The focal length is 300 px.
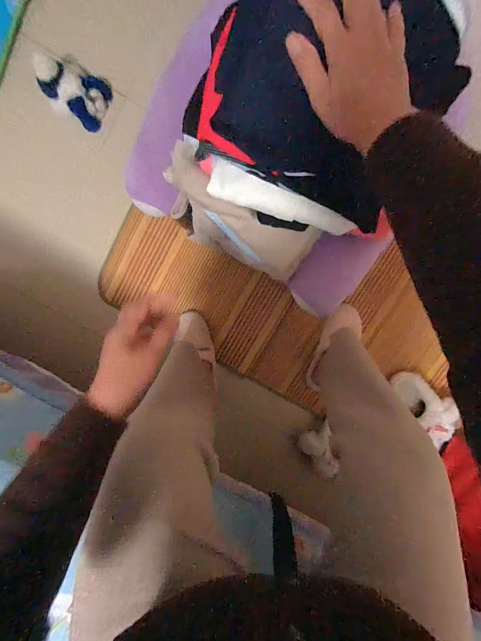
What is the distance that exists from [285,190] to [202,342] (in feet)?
1.61

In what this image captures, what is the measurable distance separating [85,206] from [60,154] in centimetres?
17.0

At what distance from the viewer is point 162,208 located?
64.6cm

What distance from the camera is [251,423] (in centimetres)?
91.2

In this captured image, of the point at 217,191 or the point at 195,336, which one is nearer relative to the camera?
the point at 217,191

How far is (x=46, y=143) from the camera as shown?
0.92 metres

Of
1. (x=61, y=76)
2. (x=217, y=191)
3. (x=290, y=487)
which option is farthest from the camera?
(x=290, y=487)

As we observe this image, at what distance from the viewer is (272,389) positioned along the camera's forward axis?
3.004 feet

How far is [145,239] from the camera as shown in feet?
2.79

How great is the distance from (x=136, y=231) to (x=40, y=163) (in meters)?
0.44

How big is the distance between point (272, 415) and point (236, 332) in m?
0.28

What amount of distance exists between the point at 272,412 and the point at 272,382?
0.09 meters

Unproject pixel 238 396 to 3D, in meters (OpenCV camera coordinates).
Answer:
(-0.007, 0.227, 0.909)

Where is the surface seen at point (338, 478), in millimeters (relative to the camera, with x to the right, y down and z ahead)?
(274, 441, 848)

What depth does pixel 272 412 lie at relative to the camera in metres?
0.92

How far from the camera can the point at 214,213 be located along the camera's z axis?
598 millimetres

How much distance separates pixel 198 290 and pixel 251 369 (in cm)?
27.8

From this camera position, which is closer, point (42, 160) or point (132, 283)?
point (132, 283)

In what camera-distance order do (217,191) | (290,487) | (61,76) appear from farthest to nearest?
(290,487) > (61,76) > (217,191)

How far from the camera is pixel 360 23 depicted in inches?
10.89

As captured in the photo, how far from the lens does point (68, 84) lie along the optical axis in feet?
2.37

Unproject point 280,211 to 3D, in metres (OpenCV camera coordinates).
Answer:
(0.064, -0.174, 0.487)

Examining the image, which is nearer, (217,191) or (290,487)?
(217,191)
